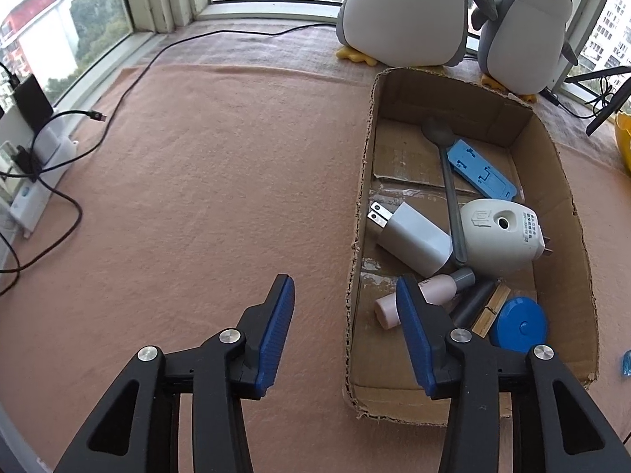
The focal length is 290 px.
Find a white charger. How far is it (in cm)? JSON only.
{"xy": [412, 236], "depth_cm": 17.5}
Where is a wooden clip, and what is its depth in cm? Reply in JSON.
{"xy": [491, 310], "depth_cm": 17.1}
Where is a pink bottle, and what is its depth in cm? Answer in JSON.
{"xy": [439, 289], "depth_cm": 17.1}
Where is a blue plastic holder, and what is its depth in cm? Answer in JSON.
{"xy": [484, 168], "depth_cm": 24.4}
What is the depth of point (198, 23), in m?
0.40
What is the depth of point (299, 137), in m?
0.26
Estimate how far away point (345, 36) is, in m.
0.33
